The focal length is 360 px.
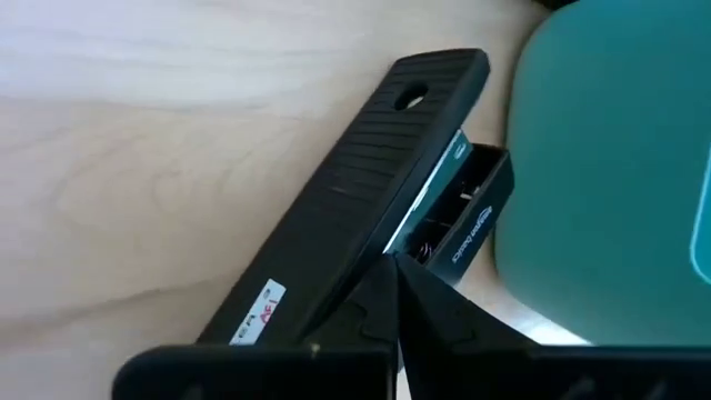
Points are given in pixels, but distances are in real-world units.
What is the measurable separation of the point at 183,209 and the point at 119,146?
1.9 cm

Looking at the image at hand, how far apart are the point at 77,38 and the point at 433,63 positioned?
0.287ft

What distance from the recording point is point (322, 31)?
92 mm

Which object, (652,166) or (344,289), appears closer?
(344,289)

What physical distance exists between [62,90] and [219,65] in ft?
0.098

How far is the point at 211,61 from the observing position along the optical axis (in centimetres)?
8.0

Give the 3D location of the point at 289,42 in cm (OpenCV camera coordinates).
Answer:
(-1.7, -4.0, 8.8)

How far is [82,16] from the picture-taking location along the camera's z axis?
67 millimetres

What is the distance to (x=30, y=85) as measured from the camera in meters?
0.065

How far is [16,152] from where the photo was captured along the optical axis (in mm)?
66

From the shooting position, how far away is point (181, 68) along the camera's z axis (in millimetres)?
77

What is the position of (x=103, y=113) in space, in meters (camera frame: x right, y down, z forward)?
(-0.051, -0.018, 0.072)

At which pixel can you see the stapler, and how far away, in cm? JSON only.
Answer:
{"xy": [367, 190], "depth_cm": 9.5}

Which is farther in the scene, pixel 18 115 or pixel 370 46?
pixel 370 46

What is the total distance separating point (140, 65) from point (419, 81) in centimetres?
7.2

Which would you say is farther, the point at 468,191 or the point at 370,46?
the point at 468,191

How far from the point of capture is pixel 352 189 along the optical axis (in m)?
0.097

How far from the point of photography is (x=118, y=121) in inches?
2.89
